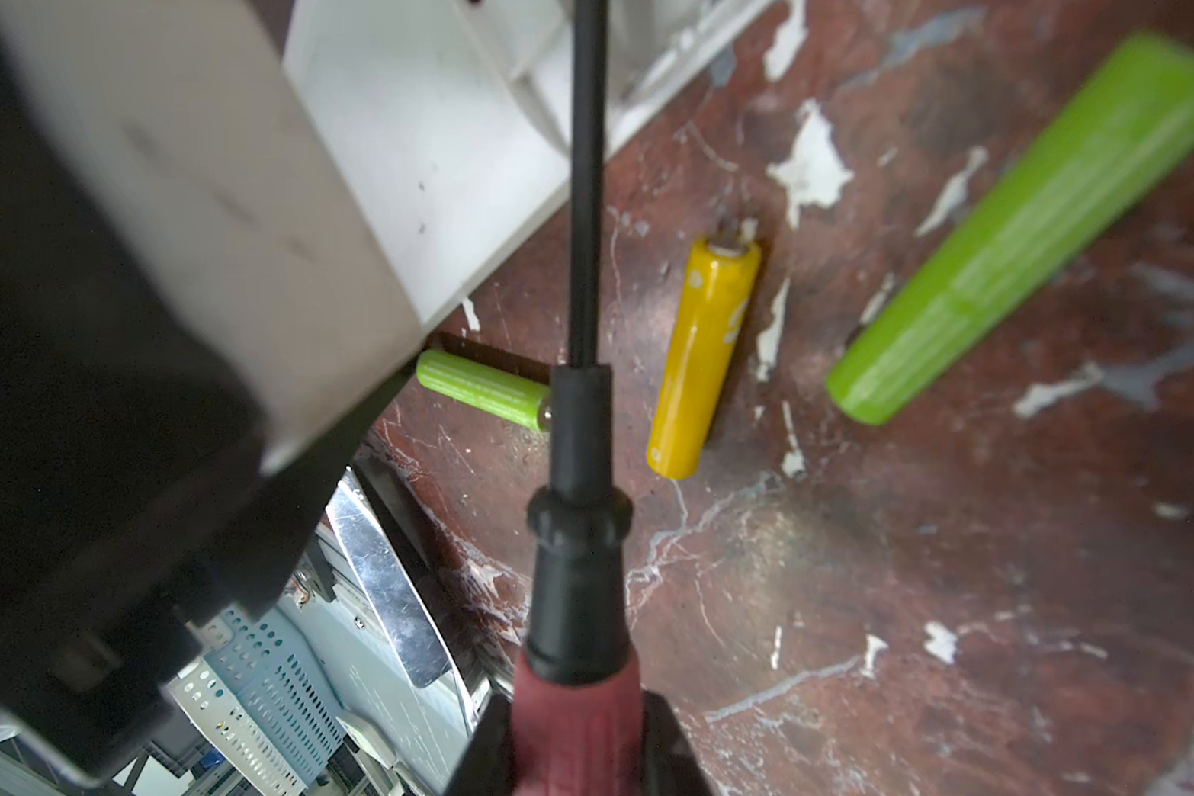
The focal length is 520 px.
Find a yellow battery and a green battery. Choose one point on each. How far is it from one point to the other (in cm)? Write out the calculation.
Yellow battery: pixel (723, 263), depth ~ 7.4 cm
Green battery: pixel (1160, 95), depth ~ 4.4 cm
Difference in the image plane ~ 2.9 cm
Depth difference = 7.4 - 4.4 = 3.0 cm
Straight-line distance = sqrt(difference in the image plane**2 + depth difference**2) = sqrt(2.9**2 + 3.0**2) = 4.2 cm
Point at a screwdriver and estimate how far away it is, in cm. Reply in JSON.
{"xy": [576, 686], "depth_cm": 7.3}
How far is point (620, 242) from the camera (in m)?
0.094
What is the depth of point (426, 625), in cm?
26.0
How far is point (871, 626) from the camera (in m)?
0.102
